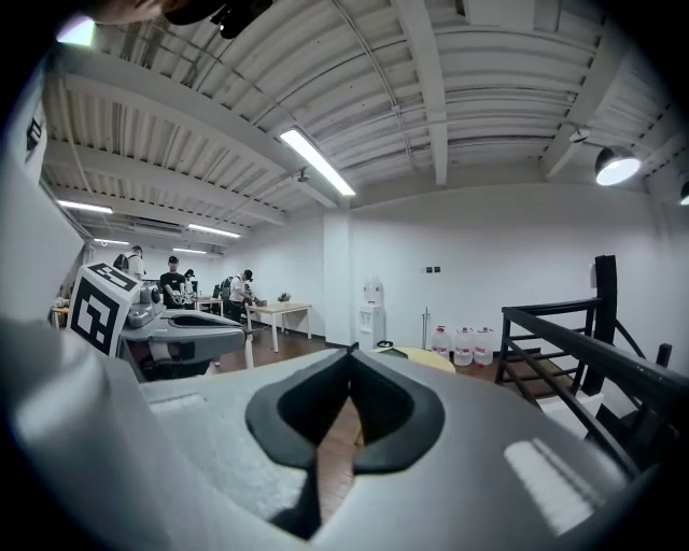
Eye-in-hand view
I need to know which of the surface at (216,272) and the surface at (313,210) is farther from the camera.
The surface at (216,272).

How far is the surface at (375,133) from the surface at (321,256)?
2.12 m.

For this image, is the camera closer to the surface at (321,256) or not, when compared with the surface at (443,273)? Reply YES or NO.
NO.

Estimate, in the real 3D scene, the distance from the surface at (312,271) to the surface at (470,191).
2.97 m.

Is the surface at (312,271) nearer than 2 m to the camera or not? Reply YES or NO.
NO.

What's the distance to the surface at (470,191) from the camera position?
1.87 m.

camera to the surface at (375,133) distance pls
1.47 m.

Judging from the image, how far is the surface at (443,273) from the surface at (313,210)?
2.59 m.

